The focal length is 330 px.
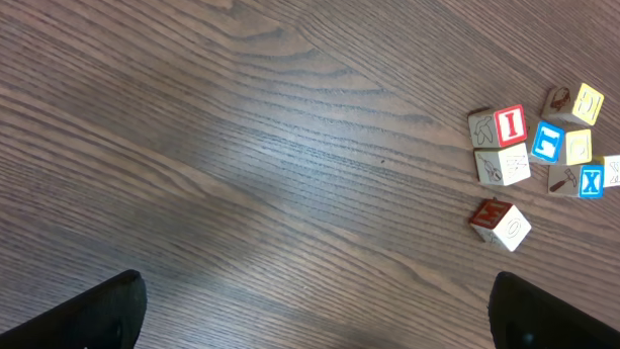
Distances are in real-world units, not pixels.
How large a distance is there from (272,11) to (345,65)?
0.068m

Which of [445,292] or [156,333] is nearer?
[156,333]

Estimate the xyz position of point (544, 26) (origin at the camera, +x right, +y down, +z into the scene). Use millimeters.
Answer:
(226, -142, 311)

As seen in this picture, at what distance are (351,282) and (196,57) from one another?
0.212m

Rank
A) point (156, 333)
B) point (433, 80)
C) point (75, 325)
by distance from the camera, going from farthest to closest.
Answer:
point (433, 80) > point (156, 333) > point (75, 325)

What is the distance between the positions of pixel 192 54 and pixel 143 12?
4.0 cm

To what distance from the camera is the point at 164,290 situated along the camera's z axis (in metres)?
0.236

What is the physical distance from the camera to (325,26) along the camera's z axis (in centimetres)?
25.4

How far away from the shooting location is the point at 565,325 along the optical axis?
0.214 ft

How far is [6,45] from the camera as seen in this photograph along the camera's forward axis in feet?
0.664

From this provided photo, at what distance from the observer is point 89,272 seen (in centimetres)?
22.2

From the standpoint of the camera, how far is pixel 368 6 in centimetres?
26.2

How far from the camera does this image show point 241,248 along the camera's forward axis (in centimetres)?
24.8

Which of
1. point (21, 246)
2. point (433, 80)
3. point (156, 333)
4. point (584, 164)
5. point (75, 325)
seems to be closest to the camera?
point (75, 325)

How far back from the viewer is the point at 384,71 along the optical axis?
10.63 inches

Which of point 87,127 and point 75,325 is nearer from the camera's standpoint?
point 75,325

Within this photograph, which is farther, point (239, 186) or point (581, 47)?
point (581, 47)

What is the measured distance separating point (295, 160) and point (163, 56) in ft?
0.388

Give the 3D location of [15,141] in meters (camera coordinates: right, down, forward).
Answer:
(-0.186, -0.021, 0.207)

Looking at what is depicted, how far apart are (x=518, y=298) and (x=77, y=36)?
269mm

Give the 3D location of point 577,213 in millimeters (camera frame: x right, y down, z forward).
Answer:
(280, 41, 338)

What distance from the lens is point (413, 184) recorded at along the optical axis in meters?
0.284

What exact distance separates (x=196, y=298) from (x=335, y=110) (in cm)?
17.7
